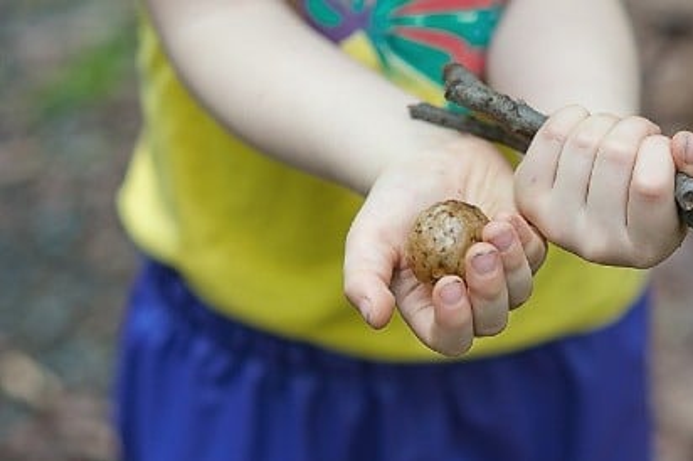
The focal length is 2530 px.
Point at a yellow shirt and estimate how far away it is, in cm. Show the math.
Location: (300, 233)
Opposite edges: (133, 167), (592, 328)
Span in the image = √((592 - 133)² + (328 - 167)²) = 486 px
Actual span ≈ 25.7 cm
Depth = focal length × actual span / span in the image = 2530 × 25.7 / 486 = 133.8 cm
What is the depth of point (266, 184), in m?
1.32
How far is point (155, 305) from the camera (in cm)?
141.4
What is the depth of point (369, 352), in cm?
133.1
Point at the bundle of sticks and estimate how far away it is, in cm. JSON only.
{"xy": [692, 192], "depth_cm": 103.5}
